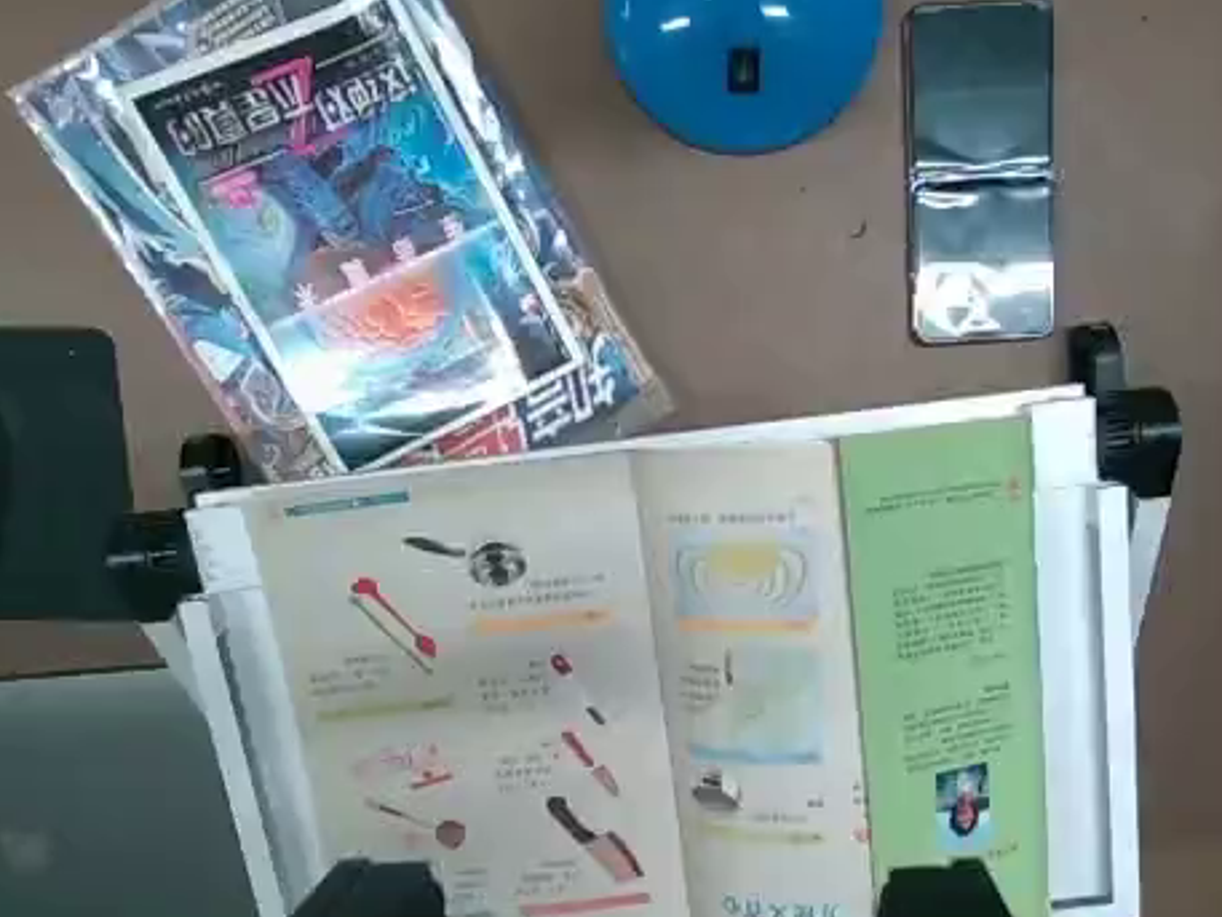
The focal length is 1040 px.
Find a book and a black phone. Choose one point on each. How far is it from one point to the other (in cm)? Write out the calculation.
Book: at (669, 685), depth ~ 45.4 cm
Black phone: at (982, 164), depth ~ 53.0 cm
Difference across the image ~ 30.2 cm
Depth difference = 53.0 - 45.4 = 7.6 cm
Total distance = sqrt(difference across the image**2 + depth difference**2) = sqrt(30.2**2 + 7.6**2) = 31.1 cm
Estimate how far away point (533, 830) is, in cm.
47.8
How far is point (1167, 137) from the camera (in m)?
0.533
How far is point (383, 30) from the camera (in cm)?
50.6
